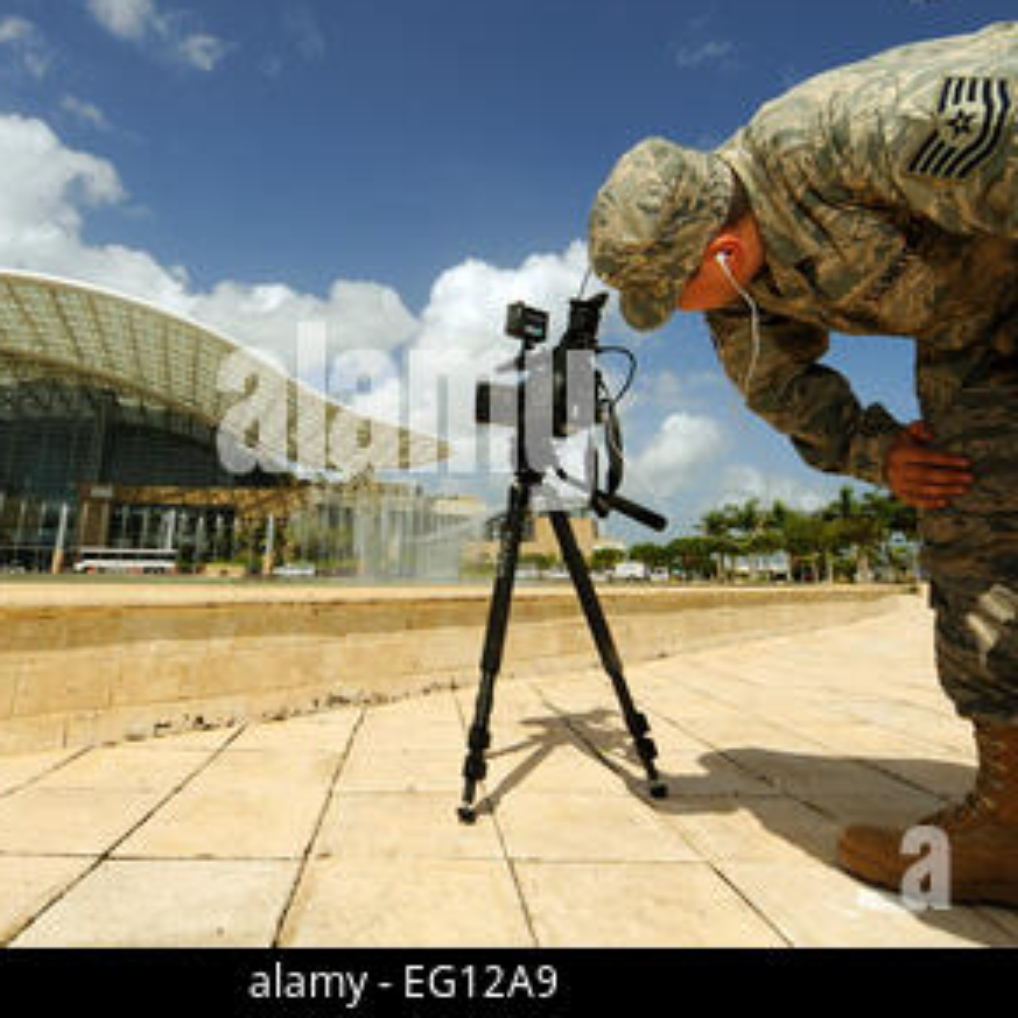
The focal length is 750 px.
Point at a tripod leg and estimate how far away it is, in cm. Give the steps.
Position in the image: (495, 645)
Edge pixels: (467, 823), (522, 481)
Apparent span = √((522 - 467)² + (823 - 481)²) = 346 px
Real span ≈ 53.9 cm
Depth = focal length × real span / apparent span = 750 × 53.9 / 346 = 116.8 cm
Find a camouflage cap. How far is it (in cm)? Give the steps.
Position in the image: (655, 225)
Edge pixels: (627, 323), (683, 148)
Apparent span = √((683 - 627)² + (323 - 148)²) = 184 px
Real span ≈ 21.5 cm
Depth = focal length × real span / apparent span = 750 × 21.5 / 184 = 87.6 cm
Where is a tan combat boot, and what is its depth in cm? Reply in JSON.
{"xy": [1009, 834], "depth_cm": 86.6}
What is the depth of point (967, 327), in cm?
90.3
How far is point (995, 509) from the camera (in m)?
0.895
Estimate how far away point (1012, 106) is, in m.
0.681
